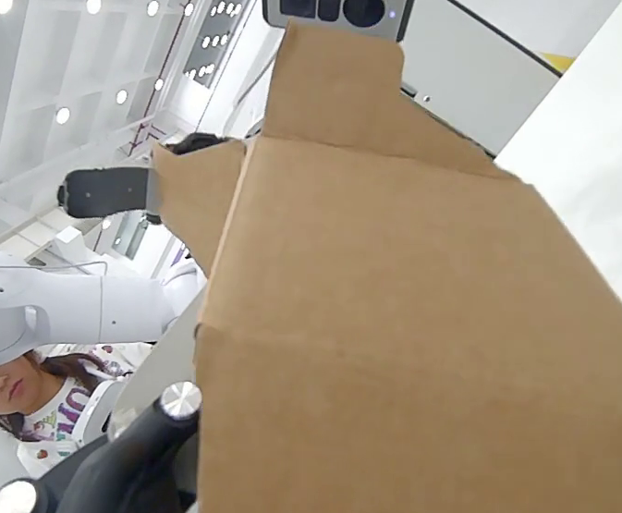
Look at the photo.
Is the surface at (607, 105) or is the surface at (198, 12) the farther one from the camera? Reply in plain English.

The surface at (198, 12), it's more distant.

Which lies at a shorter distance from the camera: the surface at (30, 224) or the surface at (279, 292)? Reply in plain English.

The surface at (279, 292), it seems.

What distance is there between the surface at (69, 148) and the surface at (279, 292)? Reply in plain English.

About 6.26 m.

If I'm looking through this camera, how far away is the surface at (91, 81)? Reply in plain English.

Looks like 5.10 m.

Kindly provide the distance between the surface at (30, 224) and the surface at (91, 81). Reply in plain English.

1.90 m

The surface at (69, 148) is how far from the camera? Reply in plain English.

The camera is 5.32 m from the surface at (69, 148).

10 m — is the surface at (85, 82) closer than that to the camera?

yes

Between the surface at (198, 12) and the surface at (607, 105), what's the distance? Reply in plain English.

Around 6.55 m.

